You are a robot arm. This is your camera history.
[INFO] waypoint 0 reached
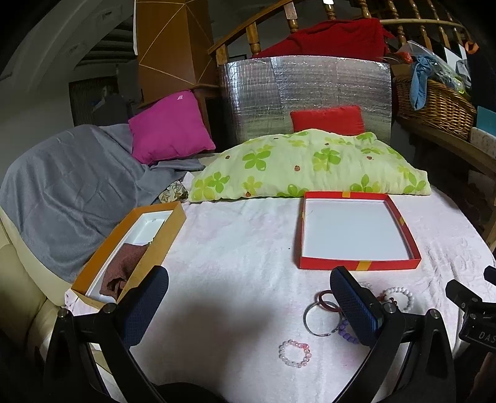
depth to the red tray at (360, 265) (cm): 30.0
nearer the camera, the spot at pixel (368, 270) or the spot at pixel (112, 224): spot at pixel (368, 270)
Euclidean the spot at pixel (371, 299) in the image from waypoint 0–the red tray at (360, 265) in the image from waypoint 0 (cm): 28.2
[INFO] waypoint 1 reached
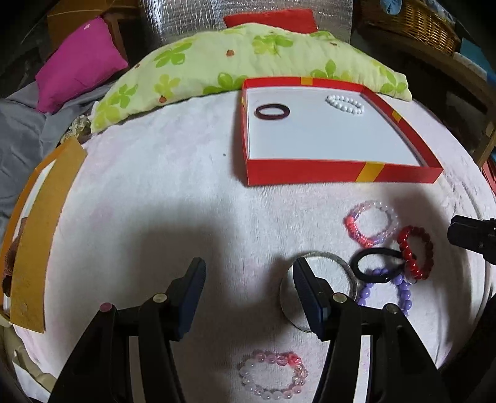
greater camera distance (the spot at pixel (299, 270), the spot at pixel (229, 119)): spot at pixel (229, 119)
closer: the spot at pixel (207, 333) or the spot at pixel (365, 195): spot at pixel (207, 333)
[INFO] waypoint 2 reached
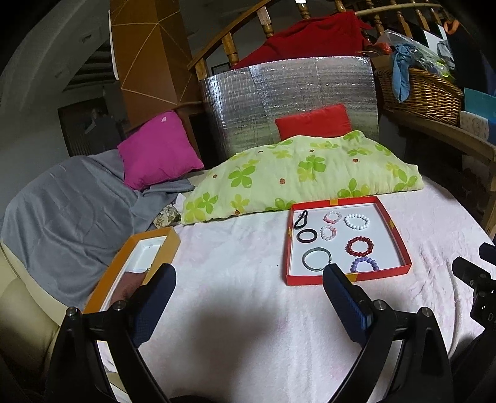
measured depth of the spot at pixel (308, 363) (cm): 21.5
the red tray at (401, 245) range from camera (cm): 31.1
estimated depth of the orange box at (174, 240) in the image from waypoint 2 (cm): 54.7
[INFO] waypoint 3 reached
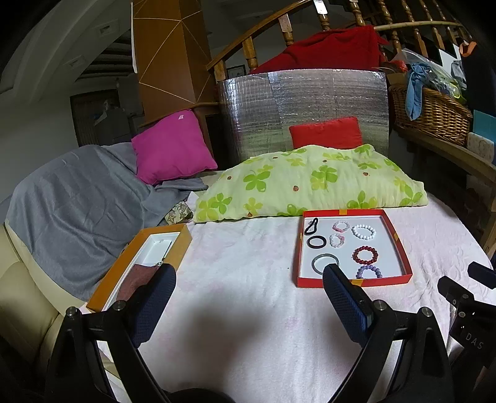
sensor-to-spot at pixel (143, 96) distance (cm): 88.9
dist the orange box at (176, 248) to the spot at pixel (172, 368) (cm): 32.8
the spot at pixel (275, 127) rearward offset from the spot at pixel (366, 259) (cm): 67.0
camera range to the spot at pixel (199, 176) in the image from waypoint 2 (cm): 89.3
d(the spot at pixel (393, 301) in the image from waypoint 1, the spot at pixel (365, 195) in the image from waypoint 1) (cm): 10.7
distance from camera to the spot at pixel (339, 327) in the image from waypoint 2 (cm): 25.0
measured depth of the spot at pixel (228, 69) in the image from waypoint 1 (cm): 30.4
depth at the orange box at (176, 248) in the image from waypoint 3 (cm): 50.5
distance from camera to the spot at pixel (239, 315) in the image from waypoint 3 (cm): 34.1
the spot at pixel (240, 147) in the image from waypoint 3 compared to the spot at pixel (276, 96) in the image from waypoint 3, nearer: spot at pixel (276, 96) in the image from waypoint 3
